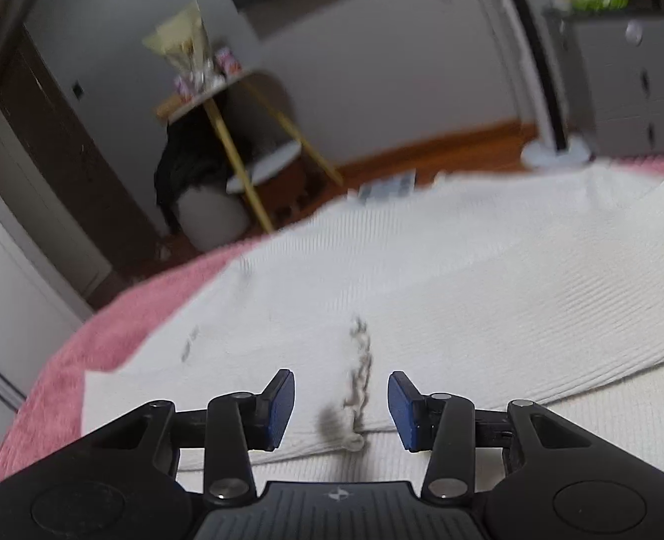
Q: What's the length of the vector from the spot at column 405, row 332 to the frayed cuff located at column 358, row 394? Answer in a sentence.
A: The straight-line distance between the spot at column 405, row 332 and the frayed cuff located at column 358, row 394 is 5.3 centimeters.
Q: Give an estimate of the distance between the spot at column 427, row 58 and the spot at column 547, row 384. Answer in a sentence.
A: Going straight from the spot at column 427, row 58 to the spot at column 547, row 384 covers 150.8 centimeters.
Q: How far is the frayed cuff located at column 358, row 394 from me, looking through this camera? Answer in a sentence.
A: Looking through the camera, the frayed cuff located at column 358, row 394 is about 17.3 centimeters away.
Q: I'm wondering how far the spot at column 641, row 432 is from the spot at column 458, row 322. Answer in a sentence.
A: In the real scene, the spot at column 458, row 322 and the spot at column 641, row 432 are separated by 11.7 centimeters, point to point.
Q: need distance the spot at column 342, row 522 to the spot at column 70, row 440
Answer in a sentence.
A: The distance from the spot at column 342, row 522 to the spot at column 70, row 440 is 41.8 centimeters.
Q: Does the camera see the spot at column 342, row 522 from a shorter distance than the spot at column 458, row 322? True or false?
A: true
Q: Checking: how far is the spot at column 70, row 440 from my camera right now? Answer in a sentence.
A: From the lens, the spot at column 70, row 440 is about 30.5 centimeters away.
